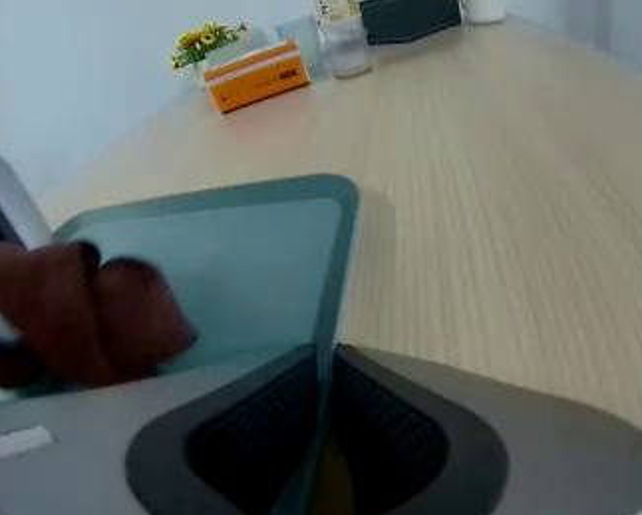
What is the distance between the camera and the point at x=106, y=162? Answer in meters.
The camera is 0.495 meters from the point at x=106, y=162.
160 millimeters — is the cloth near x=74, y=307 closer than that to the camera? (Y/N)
Y
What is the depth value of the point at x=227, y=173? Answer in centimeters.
It's 27.9 centimeters away.
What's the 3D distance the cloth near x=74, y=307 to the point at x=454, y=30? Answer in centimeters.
Best guess: 71.9 centimeters.
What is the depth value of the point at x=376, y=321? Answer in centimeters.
Roughly 13.1 centimeters from the viewpoint.
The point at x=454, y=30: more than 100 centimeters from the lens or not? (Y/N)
N
